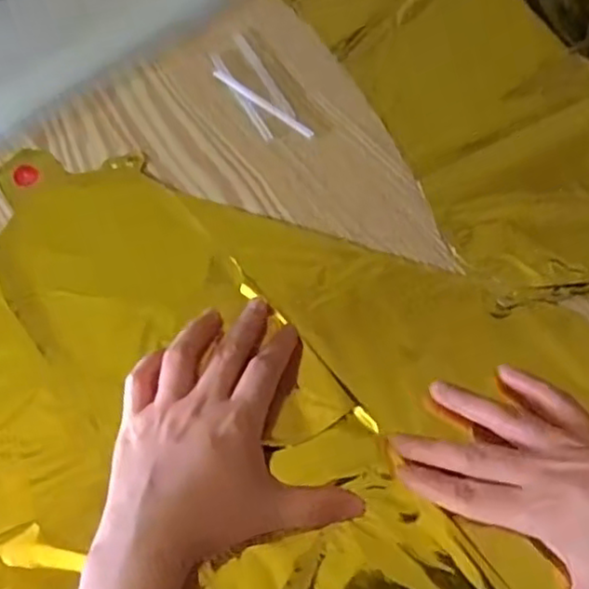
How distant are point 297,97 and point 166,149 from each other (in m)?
0.094

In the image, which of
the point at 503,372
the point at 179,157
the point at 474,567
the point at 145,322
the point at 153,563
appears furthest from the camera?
the point at 179,157

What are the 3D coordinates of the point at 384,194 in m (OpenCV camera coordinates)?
(0.057, -0.062, 0.438)

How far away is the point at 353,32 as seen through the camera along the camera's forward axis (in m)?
0.494

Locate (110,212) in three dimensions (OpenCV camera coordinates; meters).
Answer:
(-0.116, -0.051, 0.444)

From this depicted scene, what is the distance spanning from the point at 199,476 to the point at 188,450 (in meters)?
0.015

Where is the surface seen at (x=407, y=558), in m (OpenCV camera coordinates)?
(0.059, 0.137, 0.344)

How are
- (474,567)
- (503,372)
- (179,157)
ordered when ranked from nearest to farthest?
(474,567) < (503,372) < (179,157)

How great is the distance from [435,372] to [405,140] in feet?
0.517

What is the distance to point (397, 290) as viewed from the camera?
40.5 cm

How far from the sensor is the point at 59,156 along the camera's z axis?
0.464 metres

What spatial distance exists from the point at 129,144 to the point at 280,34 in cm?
13.0

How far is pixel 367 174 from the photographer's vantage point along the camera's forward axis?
1.463 ft

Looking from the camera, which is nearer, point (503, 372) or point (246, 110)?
point (503, 372)

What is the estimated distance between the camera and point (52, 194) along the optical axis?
45.2cm

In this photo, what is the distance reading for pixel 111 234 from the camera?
43.6 centimetres

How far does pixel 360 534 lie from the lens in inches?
13.75

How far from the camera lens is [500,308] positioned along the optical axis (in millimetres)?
397

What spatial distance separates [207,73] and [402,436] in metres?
0.282

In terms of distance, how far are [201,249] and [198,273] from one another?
0.016 metres

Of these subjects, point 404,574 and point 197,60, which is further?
point 197,60

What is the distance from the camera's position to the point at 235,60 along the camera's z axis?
0.488 metres
